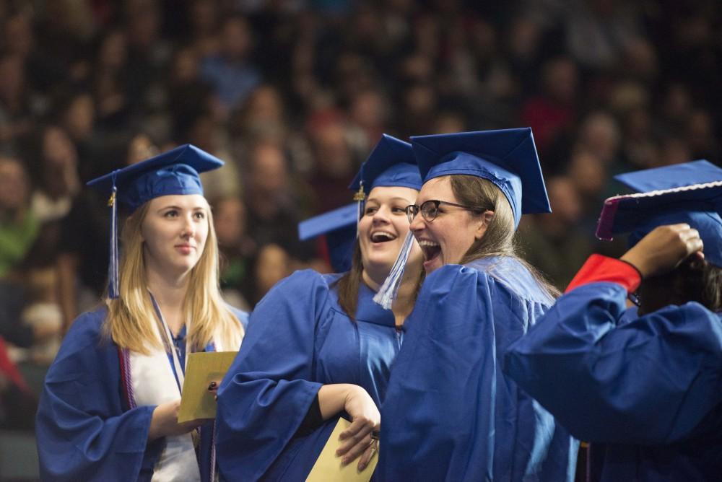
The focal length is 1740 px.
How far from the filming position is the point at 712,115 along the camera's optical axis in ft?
46.3

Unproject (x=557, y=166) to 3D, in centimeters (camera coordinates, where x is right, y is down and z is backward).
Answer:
(149, -57, -1316)

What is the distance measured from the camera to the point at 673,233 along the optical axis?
380cm

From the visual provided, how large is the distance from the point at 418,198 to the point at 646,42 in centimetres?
1083

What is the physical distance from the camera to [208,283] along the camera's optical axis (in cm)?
631

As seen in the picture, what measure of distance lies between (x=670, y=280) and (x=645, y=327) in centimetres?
29

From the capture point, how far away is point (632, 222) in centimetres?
425

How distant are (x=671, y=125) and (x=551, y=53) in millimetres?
1332

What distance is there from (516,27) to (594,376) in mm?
11285

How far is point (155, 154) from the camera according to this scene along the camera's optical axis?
8.84 meters

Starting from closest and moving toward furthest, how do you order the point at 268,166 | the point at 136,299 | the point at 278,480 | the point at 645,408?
1. the point at 645,408
2. the point at 278,480
3. the point at 136,299
4. the point at 268,166

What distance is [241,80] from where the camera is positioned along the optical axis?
1262 centimetres

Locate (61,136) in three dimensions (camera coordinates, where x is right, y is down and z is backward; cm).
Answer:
(-172, -60, -997)

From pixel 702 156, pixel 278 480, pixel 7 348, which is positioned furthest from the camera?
pixel 702 156

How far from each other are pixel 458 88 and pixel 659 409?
1048cm

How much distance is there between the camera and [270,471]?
16.3 feet

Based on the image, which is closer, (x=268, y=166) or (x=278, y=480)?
(x=278, y=480)

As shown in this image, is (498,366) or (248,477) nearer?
(498,366)

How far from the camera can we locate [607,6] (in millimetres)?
15203

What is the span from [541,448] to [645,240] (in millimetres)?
615

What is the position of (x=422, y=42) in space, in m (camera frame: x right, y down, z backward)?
(0.50, -1.62, -14.12)

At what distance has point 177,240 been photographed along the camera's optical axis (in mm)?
6105
